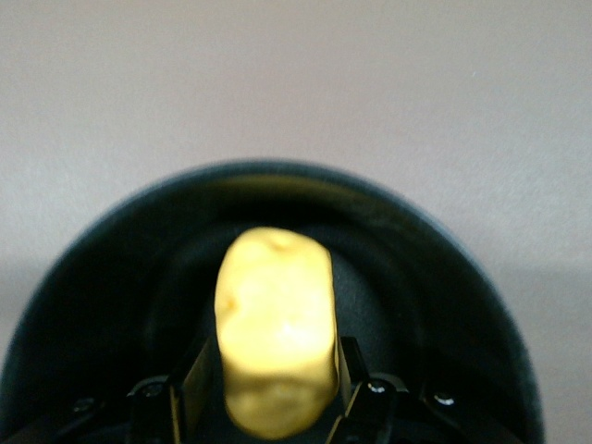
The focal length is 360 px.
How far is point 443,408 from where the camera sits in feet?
0.330

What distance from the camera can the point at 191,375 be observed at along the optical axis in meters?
0.128

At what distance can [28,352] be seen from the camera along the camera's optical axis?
0.112 m

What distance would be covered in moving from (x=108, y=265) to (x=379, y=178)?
13.9 centimetres

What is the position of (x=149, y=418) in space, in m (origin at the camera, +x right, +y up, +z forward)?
(-0.041, -0.054, 0.097)

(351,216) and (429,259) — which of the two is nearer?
(429,259)

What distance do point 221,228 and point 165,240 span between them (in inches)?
1.38

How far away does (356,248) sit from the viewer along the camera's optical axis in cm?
19.1

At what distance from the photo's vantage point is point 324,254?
14.7 cm

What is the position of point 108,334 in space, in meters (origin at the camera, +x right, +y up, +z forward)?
(-0.083, -0.049, 0.156)

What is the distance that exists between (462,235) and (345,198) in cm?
9.4

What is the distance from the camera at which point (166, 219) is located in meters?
0.138

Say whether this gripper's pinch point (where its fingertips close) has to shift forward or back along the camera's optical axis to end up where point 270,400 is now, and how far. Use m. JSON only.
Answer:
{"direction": "back", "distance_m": 0.036}

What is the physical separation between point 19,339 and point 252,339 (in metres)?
0.072

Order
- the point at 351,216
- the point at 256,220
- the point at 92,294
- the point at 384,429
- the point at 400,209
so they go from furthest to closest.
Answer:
the point at 256,220, the point at 351,216, the point at 92,294, the point at 400,209, the point at 384,429

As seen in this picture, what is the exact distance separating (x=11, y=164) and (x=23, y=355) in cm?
15.4

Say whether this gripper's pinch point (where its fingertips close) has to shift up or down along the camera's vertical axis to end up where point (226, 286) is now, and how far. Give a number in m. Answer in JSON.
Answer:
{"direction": "up", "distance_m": 0.036}

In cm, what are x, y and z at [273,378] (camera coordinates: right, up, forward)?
(-0.9, -5.5, 12.7)

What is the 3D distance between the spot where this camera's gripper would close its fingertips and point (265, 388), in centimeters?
3.7

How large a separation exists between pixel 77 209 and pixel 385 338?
0.622 ft

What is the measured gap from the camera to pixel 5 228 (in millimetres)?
209

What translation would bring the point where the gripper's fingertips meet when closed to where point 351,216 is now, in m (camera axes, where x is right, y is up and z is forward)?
(0.036, 0.063, 0.008)

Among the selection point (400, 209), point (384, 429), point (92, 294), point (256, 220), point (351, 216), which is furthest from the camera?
point (256, 220)

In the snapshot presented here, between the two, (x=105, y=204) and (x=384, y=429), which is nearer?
(x=384, y=429)

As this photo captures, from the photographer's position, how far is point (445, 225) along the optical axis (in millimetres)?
194

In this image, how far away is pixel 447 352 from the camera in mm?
168

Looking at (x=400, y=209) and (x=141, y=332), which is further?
(x=141, y=332)
